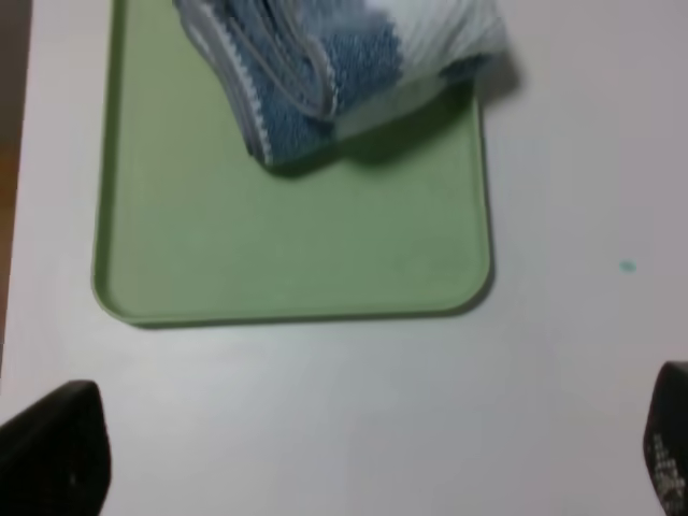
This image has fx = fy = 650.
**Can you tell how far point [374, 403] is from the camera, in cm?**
Maybe 40.7 cm.

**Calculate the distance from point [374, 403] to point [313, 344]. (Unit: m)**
Around 0.054 m, point to point.

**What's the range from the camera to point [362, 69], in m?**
Close to 0.376 m.

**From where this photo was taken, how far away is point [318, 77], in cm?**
It's roughly 38.3 cm from the lens.

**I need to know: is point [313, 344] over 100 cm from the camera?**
no

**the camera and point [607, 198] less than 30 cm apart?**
no

